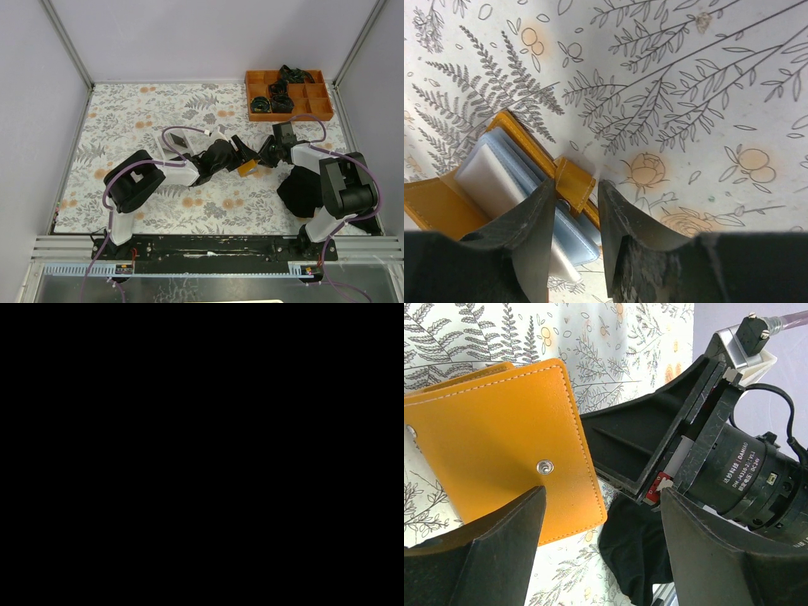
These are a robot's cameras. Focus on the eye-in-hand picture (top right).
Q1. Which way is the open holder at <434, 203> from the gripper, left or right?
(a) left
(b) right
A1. (a)

